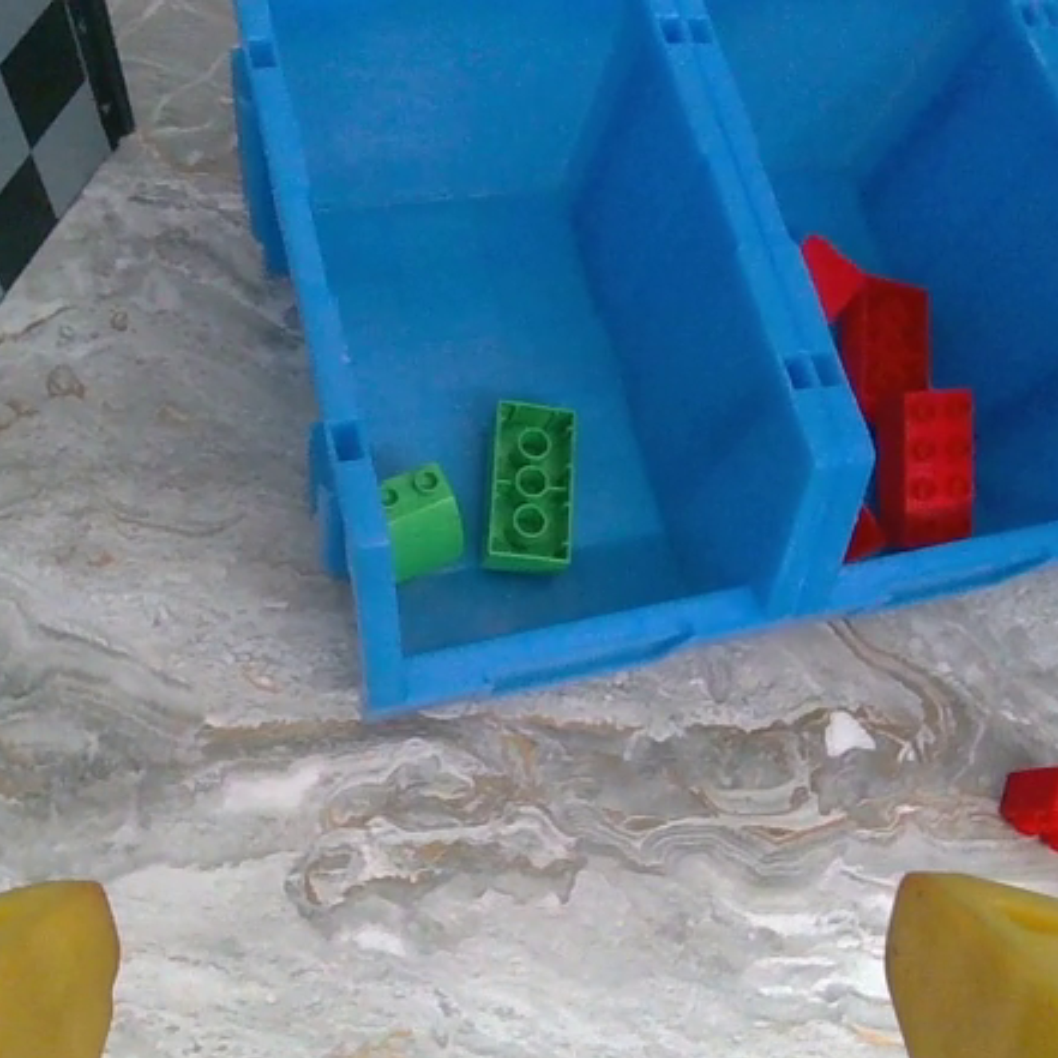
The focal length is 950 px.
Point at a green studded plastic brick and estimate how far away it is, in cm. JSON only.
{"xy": [533, 437], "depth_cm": 37.0}
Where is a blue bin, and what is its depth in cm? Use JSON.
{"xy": [533, 202], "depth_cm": 41.9}
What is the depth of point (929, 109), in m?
0.411
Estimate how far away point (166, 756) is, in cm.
33.4
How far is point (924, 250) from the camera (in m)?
0.429
